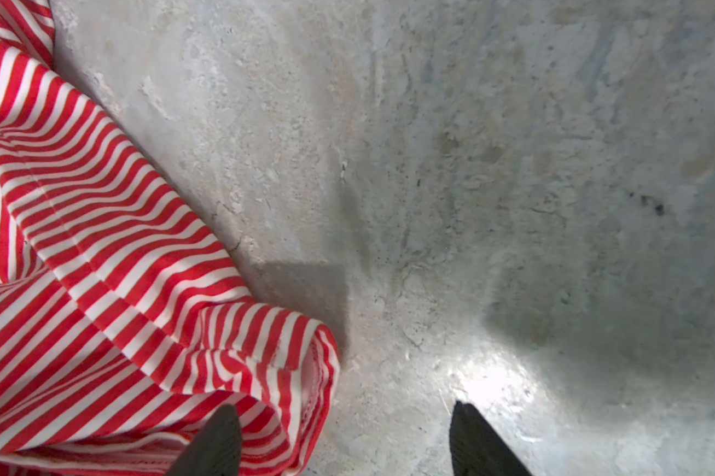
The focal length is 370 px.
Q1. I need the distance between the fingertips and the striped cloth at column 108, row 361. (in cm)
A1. 11.2

